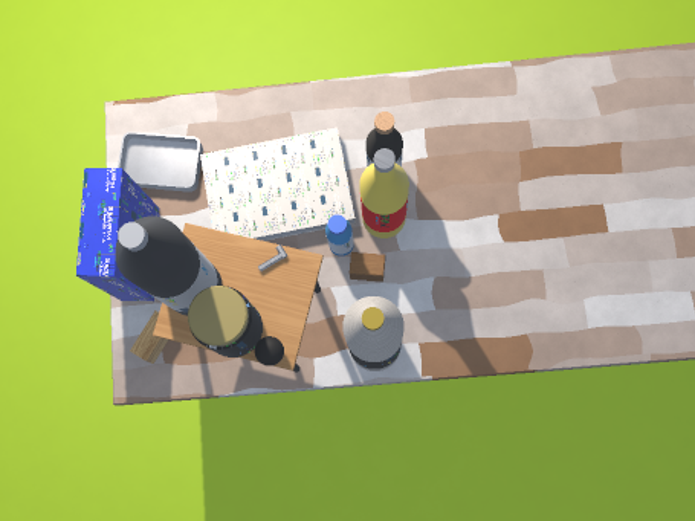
**What distance separates the bottle seen at column 373, row 332 from the tray seen at column 161, row 161 (m)?**
Roughly 0.59m.

**Calculate the distance from the jar seen at column 225, row 321 to the point at column 280, row 315. Give it in m.**
Roughly 0.14m.

**When you look at this photo, can you tell me which of the two, the tray seen at column 161, row 161 or the bottle seen at column 373, row 332, is positioned farther away from the camera that took it?**
The tray.

**distance from camera to the jar seen at column 225, row 321 (m)?**
Roughly 1.08m.

**Give an estimate of the distance between the point at column 119, row 292 and the block seen at column 367, row 266. Give it in m.**
Roughly 0.41m.

**camera to the block seen at column 367, row 266 distance pls
Give it in m.**
Roughly 1.38m.

**Which is further into the scene, the point at column 280, row 315 or the point at column 179, row 156?**
The point at column 179, row 156.

**Estimate the distance from the camera to the point at column 119, row 292. Give it in m.**
Roughly 1.36m.

